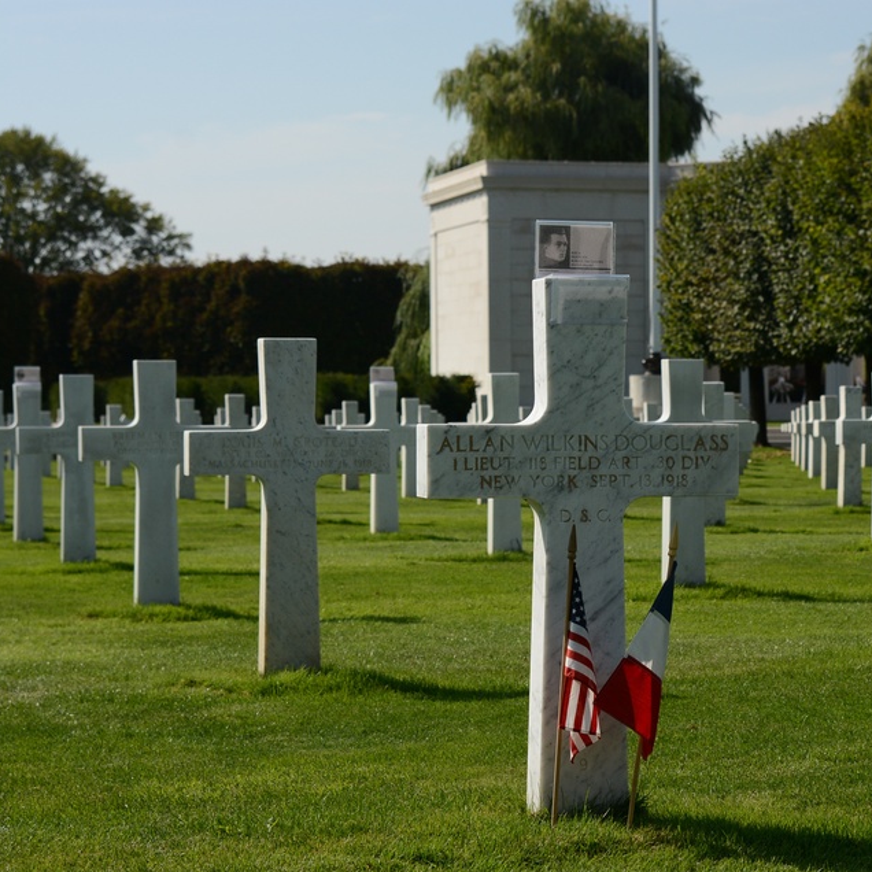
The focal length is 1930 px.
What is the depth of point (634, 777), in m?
6.398
